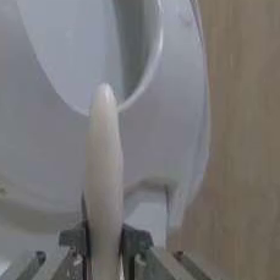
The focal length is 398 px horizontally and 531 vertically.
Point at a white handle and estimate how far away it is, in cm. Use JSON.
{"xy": [103, 142], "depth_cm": 19.4}
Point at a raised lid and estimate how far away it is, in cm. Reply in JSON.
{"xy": [49, 27], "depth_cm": 41.9}
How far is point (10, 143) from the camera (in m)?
0.31
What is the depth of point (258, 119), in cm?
73.7
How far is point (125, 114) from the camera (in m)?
0.39
